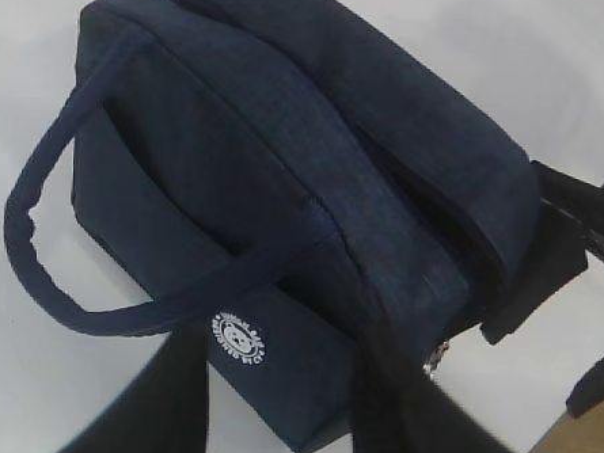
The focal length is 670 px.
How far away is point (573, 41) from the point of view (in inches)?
22.75

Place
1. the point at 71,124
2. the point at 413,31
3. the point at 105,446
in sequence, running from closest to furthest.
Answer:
the point at 105,446, the point at 71,124, the point at 413,31

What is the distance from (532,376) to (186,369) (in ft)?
1.17

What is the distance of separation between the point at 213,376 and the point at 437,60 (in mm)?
312

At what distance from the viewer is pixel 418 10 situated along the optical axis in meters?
0.55

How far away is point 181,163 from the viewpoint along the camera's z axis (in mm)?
264

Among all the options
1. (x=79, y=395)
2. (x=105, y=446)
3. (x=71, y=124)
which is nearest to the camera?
(x=105, y=446)

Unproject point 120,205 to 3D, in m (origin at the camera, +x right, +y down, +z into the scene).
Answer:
(-0.087, -0.010, 0.315)

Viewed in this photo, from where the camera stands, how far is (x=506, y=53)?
0.55 metres

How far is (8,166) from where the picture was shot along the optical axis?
1.299ft

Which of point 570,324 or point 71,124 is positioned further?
point 570,324

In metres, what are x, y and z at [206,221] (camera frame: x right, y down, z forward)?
(-0.039, -0.002, 0.270)

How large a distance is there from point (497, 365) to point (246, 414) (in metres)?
0.15

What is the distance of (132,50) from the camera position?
0.809 feet

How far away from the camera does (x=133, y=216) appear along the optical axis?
0.31 metres

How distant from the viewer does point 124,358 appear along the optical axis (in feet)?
1.17

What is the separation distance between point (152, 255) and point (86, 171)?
0.06 metres

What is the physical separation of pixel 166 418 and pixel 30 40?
1.399 ft

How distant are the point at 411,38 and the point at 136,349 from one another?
331 mm

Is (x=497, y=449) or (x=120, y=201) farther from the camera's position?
(x=120, y=201)

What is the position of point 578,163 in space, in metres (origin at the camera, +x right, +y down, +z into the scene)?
(0.206, -0.048, 0.510)

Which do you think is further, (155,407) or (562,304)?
(562,304)

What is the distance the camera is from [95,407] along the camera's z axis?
0.34 m
